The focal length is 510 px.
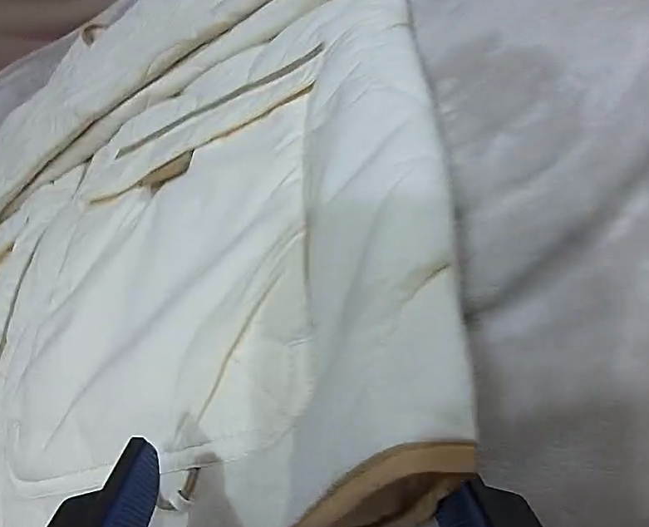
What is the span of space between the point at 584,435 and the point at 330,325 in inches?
2.79

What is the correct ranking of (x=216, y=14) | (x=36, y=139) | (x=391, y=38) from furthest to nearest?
(x=36, y=139), (x=216, y=14), (x=391, y=38)

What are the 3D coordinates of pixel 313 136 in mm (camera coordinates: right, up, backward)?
(-4, 48, -192)

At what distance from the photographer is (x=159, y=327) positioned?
0.18 meters

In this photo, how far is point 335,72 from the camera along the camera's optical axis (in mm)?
207

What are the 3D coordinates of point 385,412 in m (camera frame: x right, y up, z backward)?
(0.013, -0.030, -0.103)

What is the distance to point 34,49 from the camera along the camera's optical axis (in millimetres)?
681

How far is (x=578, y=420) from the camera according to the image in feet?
0.34

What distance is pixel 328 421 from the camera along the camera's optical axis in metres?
0.12

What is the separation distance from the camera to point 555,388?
0.369 ft

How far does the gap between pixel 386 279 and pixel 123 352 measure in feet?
0.36

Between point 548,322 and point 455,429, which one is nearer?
point 455,429

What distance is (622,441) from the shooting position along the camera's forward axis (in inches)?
3.79

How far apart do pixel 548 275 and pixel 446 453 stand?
62 mm

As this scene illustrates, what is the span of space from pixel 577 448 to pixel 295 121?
0.16m

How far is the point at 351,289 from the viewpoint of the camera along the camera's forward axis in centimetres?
13.5

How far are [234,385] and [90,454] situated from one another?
0.07 metres

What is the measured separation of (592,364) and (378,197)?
0.247 feet

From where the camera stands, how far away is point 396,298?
0.12m

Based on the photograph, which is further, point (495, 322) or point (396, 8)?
point (396, 8)

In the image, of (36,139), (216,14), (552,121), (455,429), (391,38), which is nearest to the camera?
(455,429)

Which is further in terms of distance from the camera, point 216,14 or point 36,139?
point 36,139

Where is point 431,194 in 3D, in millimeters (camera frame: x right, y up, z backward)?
(30, 19, -142)
